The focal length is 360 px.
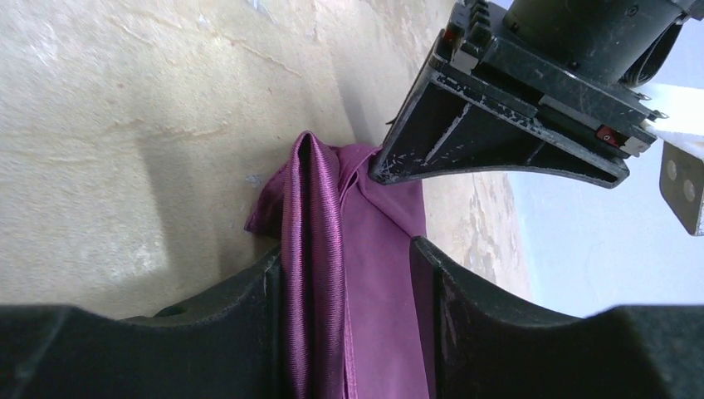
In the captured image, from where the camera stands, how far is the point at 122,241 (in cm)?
10.7

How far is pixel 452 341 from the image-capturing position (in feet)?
0.27

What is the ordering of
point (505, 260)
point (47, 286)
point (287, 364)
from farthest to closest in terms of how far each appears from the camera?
point (505, 260)
point (287, 364)
point (47, 286)

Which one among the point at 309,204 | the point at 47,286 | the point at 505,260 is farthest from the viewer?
the point at 505,260

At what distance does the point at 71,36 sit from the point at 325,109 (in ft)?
0.37

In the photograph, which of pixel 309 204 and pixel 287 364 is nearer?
pixel 287 364

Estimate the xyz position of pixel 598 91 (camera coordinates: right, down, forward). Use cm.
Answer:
(9.0, -4.3, 13.4)

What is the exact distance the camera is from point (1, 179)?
3.43 inches

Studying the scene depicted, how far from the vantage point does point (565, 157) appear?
15.8 cm

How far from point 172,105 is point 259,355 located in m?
0.09

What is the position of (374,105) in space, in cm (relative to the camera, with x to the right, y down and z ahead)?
(1.0, -6.6, 23.8)

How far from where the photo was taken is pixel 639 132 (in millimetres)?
139

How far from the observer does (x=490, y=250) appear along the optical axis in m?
0.41

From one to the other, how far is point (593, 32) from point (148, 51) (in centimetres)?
15.9

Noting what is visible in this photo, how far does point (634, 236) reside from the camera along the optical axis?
1.628 feet

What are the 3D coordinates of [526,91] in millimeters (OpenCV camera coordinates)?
(69, -47, 147)

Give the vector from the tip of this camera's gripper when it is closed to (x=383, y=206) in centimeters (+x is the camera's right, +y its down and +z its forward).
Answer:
(1.6, -1.5, 6.2)

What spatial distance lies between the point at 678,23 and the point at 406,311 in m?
0.18

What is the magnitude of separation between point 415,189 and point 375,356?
0.10m

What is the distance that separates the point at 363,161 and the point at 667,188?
0.16m

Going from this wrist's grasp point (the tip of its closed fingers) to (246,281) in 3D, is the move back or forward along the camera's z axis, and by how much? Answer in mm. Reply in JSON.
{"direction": "back", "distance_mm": 55}

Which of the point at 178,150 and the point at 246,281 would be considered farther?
the point at 178,150

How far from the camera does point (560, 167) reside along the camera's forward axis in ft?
0.53

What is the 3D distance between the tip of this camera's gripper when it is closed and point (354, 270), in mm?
41

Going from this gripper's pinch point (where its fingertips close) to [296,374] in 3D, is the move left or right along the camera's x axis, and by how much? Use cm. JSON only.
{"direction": "left", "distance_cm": 1.9}

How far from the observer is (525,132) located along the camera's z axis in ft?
0.53

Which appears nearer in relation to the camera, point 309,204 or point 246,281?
point 246,281
